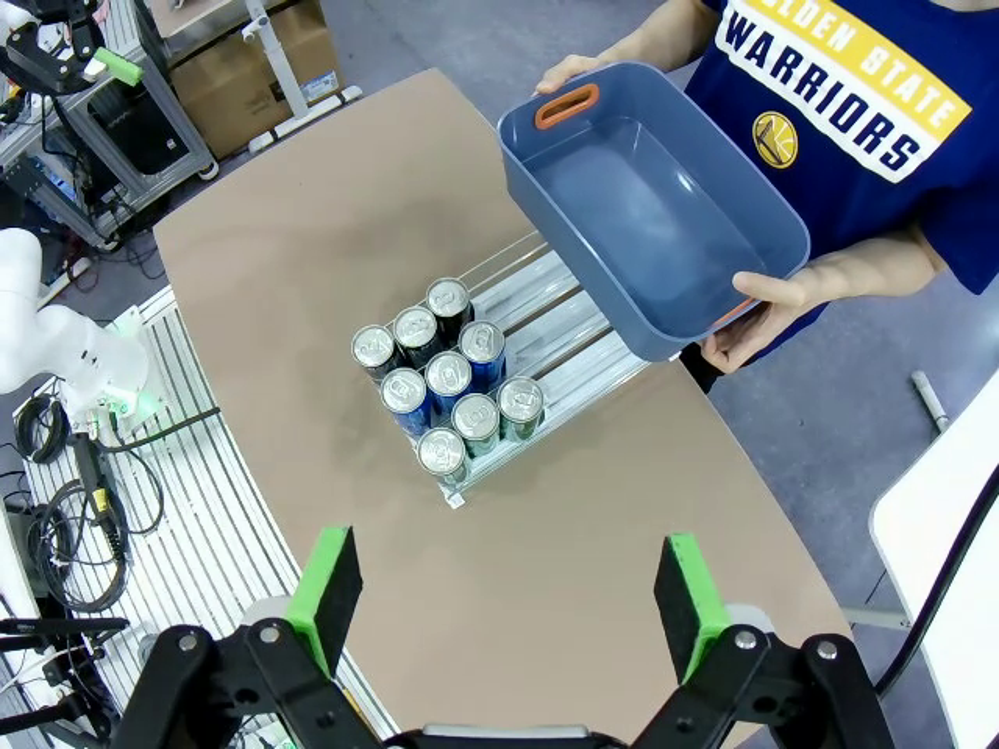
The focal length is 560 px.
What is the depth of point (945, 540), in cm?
69.7
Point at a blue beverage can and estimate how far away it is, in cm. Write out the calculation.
Location: (448, 370)
Opposite edges: (441, 353), (457, 400)
Span in pixels = √((457 − 441)² + (400 − 353)²) = 50 px
Actual span ≈ 5.6 cm
Depth = focal length × actual span ÷ span in pixels = 560 × 5.6 ÷ 50 = 62.7 cm
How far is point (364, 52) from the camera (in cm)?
200.5
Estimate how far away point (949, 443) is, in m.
0.735
